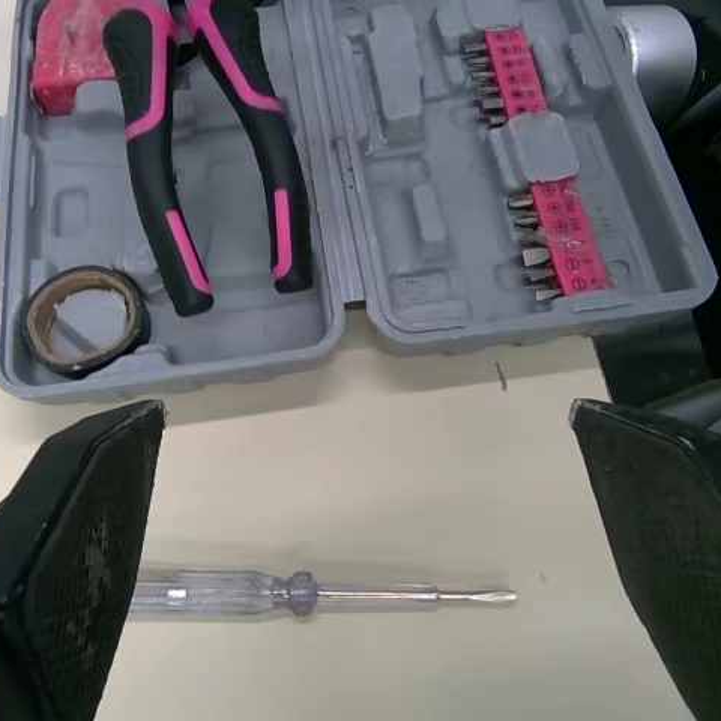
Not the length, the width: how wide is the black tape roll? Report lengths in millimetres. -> 41mm
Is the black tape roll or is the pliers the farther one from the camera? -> the black tape roll
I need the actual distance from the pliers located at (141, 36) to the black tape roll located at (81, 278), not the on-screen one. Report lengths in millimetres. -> 84mm
